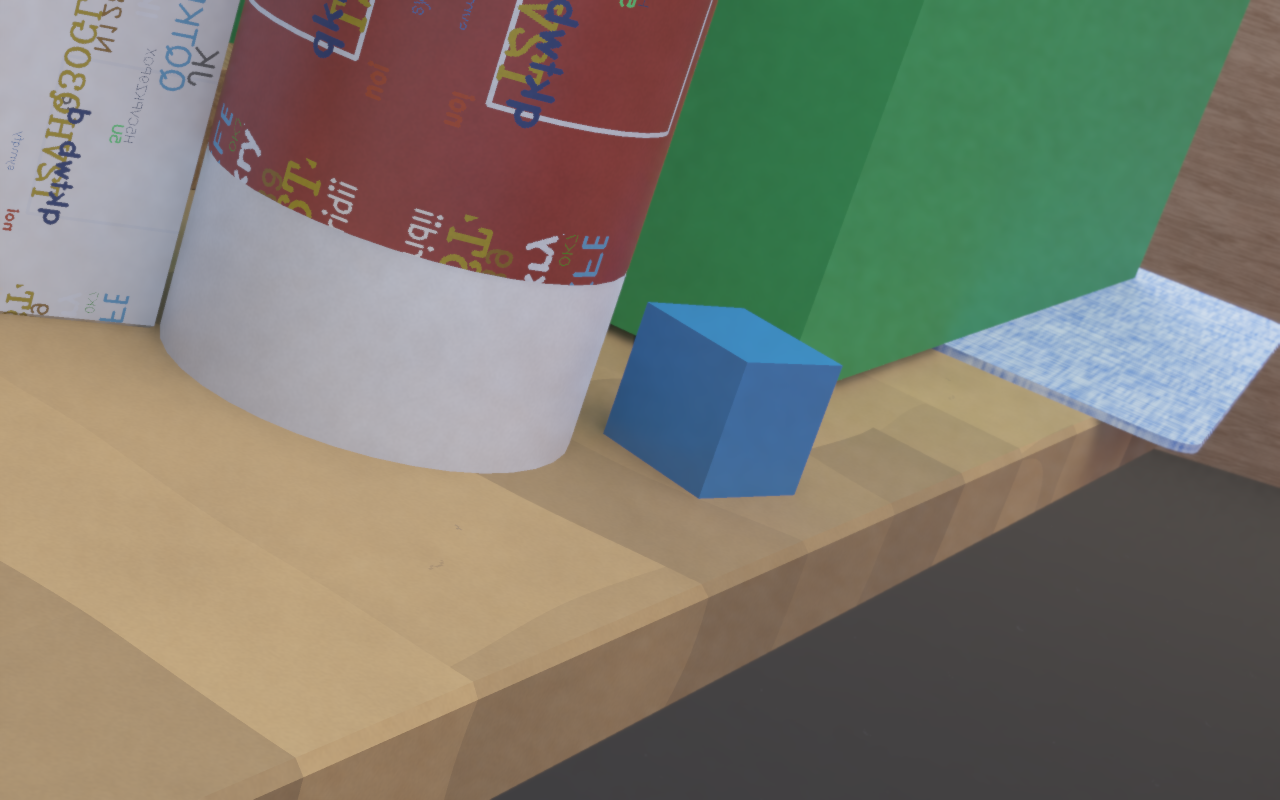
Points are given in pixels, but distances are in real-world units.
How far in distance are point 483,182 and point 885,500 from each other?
14.0 centimetres

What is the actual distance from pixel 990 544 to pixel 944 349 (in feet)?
9.06

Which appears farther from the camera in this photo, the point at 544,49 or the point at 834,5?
the point at 834,5

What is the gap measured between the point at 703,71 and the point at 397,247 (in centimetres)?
14.8

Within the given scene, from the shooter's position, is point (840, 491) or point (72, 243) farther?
point (840, 491)

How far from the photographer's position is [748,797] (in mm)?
2192

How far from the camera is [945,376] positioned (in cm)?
58.3

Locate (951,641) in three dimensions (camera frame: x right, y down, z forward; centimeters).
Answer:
(44.4, 34.4, 283.8)

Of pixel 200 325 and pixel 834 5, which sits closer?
pixel 200 325

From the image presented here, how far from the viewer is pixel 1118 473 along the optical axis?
13.188ft

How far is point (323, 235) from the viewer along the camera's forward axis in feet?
1.20

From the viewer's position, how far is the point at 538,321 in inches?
14.89

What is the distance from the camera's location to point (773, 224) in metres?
0.48

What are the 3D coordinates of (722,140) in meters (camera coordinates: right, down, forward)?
(0.020, -0.064, 0.487)

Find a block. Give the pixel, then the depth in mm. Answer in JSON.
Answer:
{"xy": [721, 401], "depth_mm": 409}

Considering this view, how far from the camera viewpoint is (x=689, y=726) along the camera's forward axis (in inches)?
90.97

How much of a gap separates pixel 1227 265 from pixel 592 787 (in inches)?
100.53

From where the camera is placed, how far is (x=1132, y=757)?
104.42 inches
